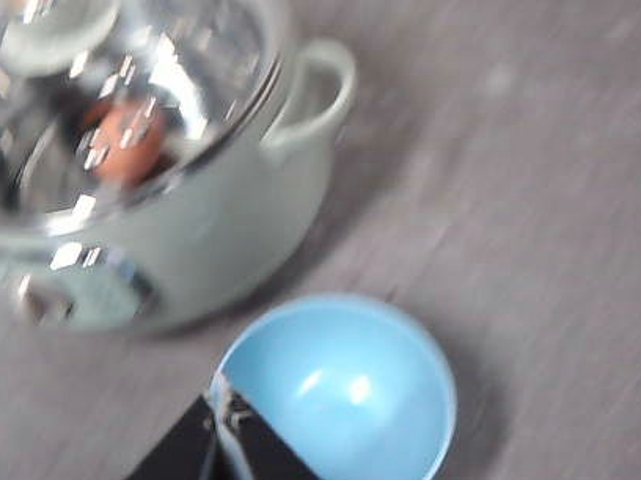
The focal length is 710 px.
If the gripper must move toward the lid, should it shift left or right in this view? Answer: left
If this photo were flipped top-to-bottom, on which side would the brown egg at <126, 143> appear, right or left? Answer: left
